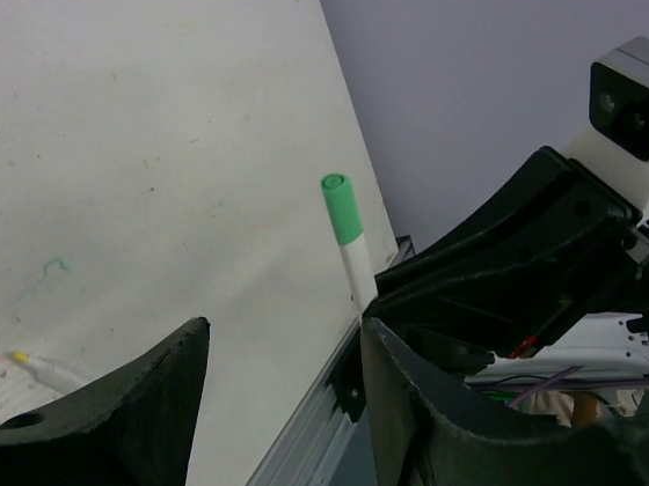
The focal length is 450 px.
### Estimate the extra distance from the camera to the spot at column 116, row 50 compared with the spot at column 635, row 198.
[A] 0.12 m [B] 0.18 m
[A]

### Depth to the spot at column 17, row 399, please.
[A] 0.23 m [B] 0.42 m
[A]

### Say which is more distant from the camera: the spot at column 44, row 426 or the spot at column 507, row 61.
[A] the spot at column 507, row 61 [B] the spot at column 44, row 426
[A]

